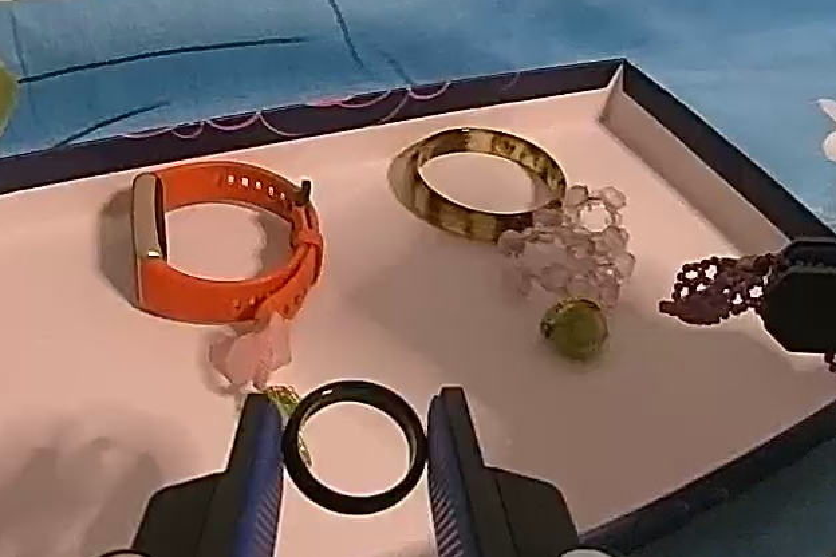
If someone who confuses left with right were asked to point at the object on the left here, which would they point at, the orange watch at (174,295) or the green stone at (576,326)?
the green stone
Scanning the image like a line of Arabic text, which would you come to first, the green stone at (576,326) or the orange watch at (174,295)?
the green stone
